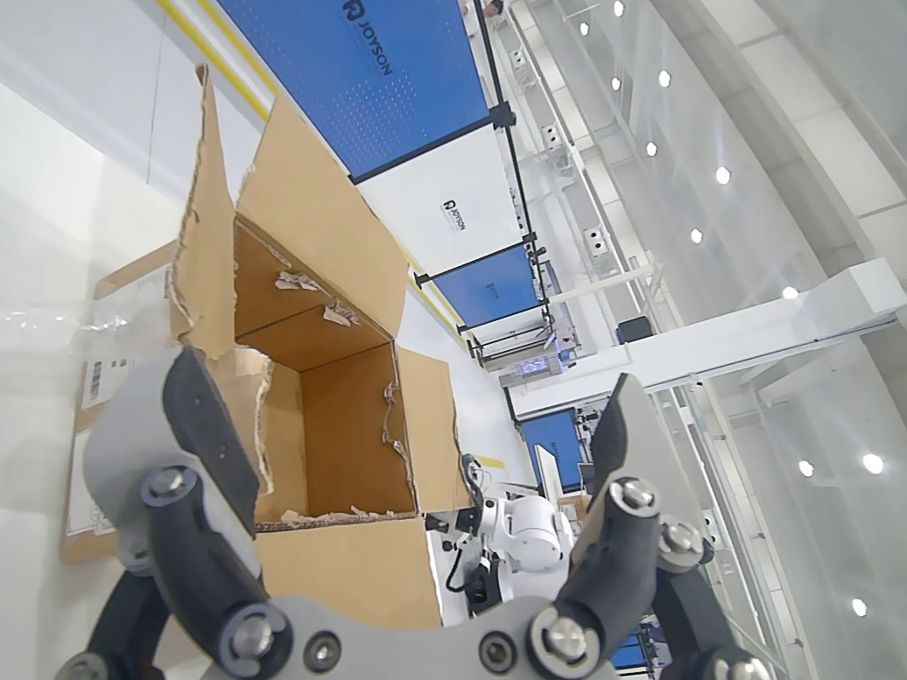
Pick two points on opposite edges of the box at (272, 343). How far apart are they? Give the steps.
Actual size ≈ 46.0 cm
Opposite edges: (94, 307), (449, 379)
Apparent size = √((449 − 94)² + (379 − 307)²) = 362 px
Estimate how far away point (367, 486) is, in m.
0.531
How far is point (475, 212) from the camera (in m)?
3.155
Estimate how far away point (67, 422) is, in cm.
31.8
